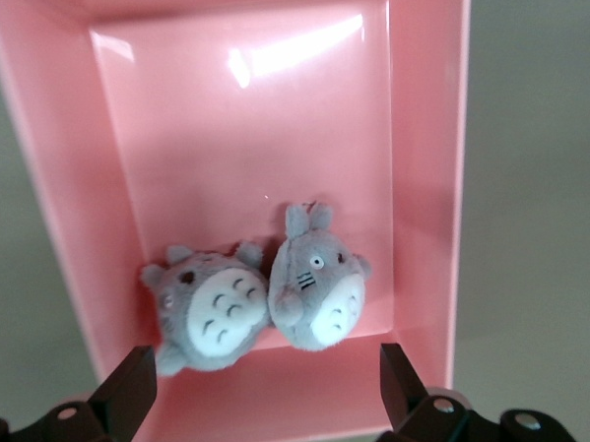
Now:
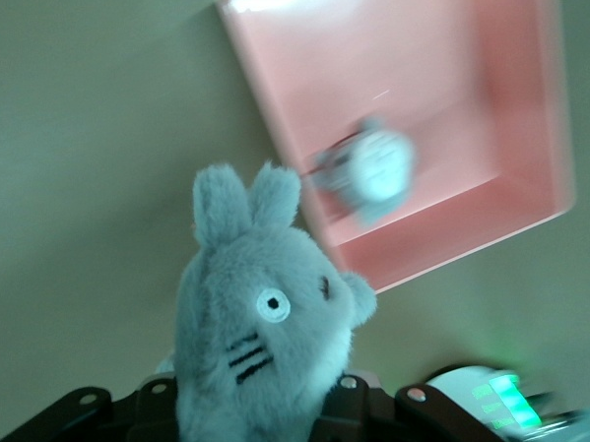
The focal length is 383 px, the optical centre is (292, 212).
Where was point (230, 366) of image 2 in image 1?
moved
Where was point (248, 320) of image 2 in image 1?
moved
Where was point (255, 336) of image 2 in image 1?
moved
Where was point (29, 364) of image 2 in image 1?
out of view
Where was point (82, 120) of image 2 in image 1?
out of view
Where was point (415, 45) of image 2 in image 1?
[319, 150]
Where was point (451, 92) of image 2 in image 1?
[356, 217]
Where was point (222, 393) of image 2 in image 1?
moved
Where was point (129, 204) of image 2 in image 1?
out of view
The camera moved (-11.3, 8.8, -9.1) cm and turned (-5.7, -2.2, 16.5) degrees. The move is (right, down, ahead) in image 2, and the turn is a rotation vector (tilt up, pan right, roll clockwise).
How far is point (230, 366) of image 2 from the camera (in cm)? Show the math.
In image 1: it moved, so can't triangulate
Estimated depth ≈ 10.1 cm
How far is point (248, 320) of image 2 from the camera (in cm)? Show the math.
In image 1: it moved, so can't triangulate
Estimated depth ≈ 10.5 cm
